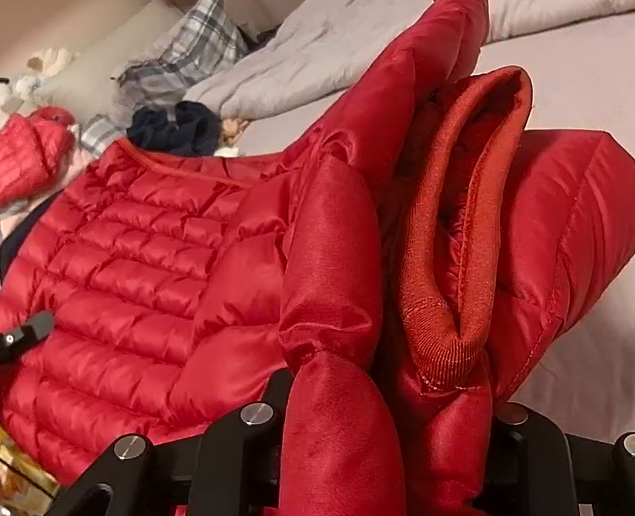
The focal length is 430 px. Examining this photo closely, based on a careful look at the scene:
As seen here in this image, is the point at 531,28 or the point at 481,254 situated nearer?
the point at 481,254

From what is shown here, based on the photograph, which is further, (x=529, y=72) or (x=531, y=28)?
(x=531, y=28)

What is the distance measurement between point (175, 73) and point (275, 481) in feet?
4.351

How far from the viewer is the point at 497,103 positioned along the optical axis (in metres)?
0.113

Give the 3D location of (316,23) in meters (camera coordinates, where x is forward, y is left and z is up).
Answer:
(1.144, 0.023, 0.692)

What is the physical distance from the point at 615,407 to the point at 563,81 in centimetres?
42.3

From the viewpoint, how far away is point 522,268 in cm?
8.9

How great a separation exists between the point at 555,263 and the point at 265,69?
3.455 feet

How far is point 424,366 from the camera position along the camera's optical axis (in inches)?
3.05

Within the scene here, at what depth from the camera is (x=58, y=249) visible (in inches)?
11.75

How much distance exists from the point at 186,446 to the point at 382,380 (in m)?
0.044

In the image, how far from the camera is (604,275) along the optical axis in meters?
0.098

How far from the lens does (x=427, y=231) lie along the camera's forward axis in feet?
0.306

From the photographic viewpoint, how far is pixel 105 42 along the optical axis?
1314 mm

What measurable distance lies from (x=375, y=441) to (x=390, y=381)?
18mm

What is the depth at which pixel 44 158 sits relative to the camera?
874 millimetres

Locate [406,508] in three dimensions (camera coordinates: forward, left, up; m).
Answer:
(0.063, -0.013, -0.043)

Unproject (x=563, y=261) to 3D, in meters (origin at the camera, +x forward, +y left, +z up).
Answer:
(0.090, -0.058, -0.002)

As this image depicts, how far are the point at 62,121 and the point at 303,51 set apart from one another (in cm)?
75.6

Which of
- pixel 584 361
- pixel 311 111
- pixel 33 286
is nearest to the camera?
pixel 584 361

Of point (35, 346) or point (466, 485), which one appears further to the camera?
point (35, 346)

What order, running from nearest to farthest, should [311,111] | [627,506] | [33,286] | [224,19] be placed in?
[627,506] < [33,286] < [311,111] < [224,19]

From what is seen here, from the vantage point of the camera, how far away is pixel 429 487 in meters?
0.069
